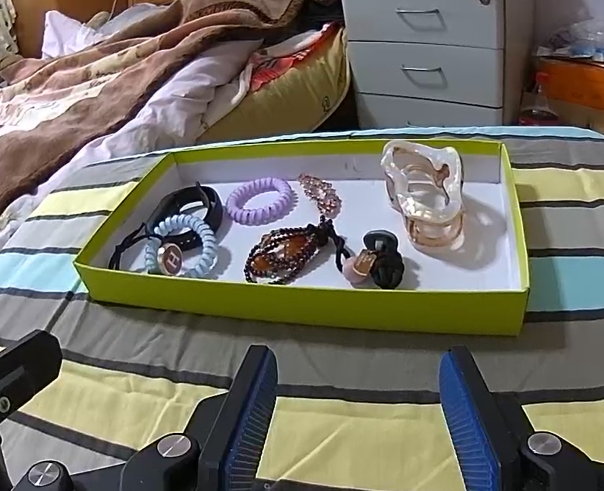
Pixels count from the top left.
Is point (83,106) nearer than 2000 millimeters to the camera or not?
yes
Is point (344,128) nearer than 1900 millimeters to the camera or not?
yes
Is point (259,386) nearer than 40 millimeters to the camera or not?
no
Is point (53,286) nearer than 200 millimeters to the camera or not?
no
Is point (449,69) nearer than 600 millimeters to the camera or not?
no
